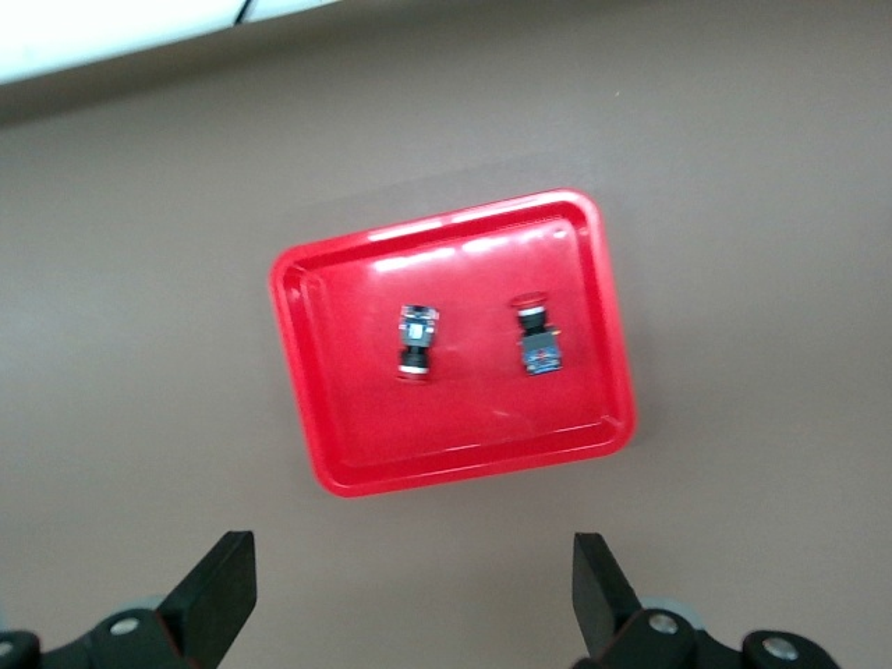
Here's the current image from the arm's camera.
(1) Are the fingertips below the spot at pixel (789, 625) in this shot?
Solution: no
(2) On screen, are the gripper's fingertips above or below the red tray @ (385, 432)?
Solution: below
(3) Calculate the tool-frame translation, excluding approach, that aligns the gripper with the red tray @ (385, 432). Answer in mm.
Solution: left: 60 mm; down: 72 mm
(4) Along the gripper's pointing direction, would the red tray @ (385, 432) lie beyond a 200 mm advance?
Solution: yes
